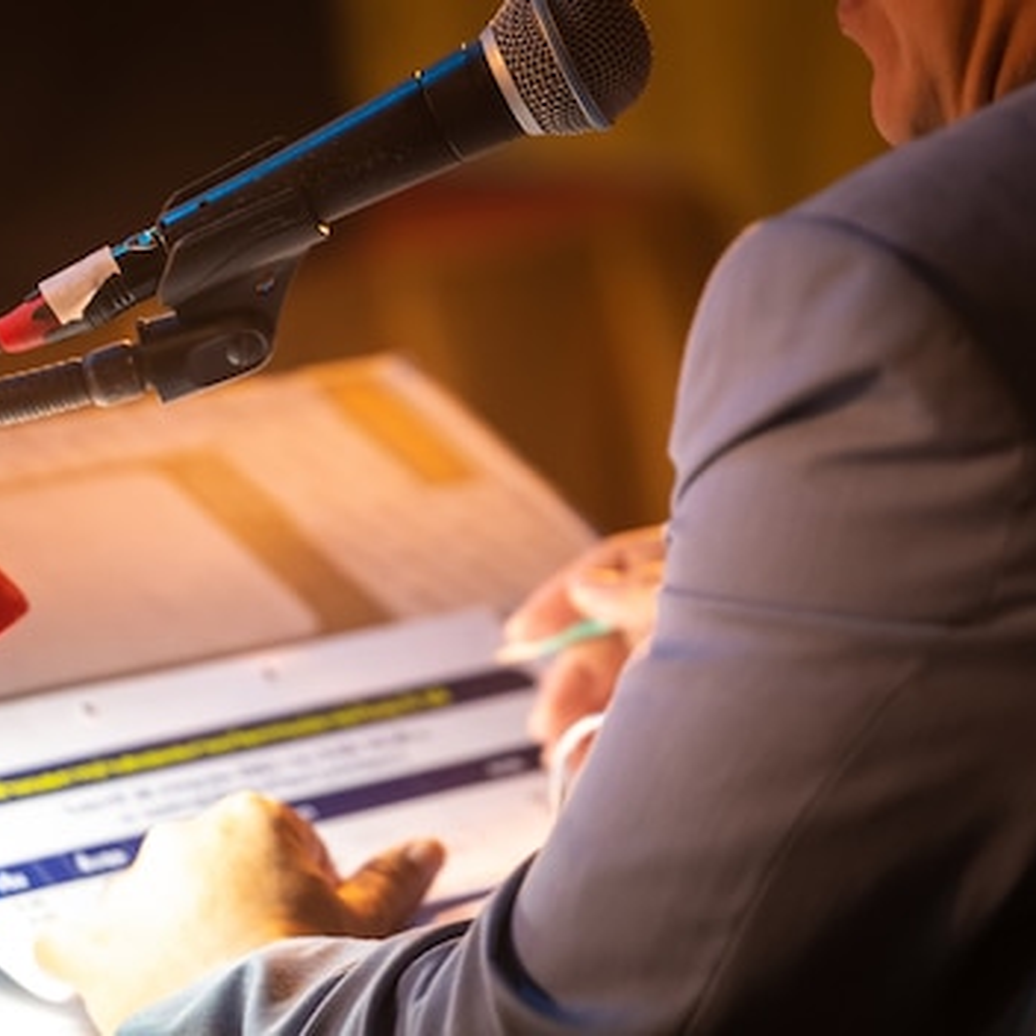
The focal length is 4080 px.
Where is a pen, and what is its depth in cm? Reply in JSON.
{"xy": [551, 643], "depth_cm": 168.0}
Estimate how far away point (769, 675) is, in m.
1.201
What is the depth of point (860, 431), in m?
1.189
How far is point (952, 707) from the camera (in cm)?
119.7
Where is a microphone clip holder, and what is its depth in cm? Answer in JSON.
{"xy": [213, 334], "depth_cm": 126.4}
